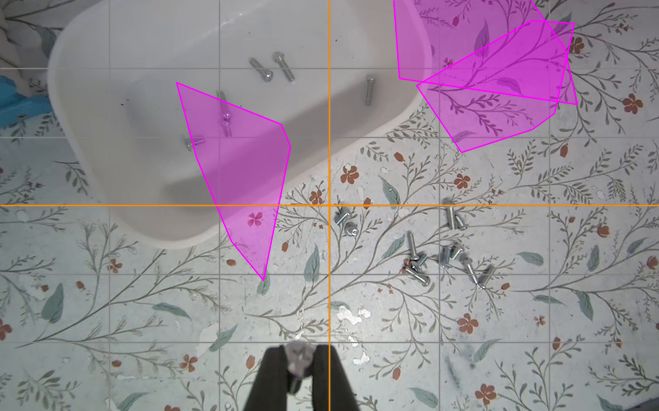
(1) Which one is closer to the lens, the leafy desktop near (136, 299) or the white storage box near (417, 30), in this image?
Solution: white storage box
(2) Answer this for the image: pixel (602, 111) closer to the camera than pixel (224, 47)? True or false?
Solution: False.
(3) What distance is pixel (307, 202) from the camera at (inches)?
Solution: 10.2
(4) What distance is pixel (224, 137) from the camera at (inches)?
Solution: 9.7
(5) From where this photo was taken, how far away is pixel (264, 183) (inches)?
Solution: 9.9
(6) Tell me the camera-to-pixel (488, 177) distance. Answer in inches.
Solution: 10.9
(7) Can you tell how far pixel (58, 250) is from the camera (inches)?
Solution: 9.2
